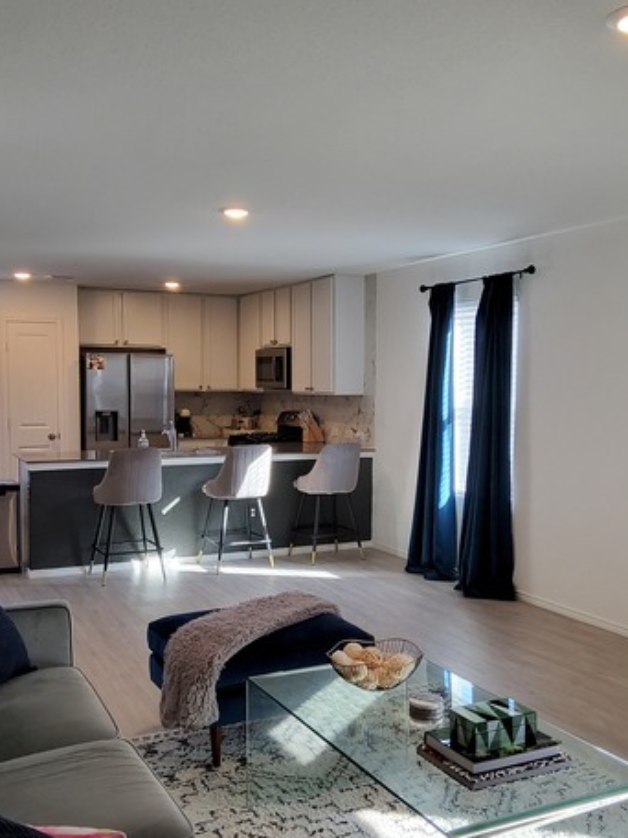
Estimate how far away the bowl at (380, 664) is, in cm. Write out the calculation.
Endpoints: (330, 662), (422, 658)
Physical size: about 31.9 cm
Size in pixels = sqrt((422 - 330)^2 + (662 - 658)^2) = 92 px
Focal length: about 880 px
Depth = focal length * physical size / size in pixels = 880 * 31.9 / 92 = 305.1 cm
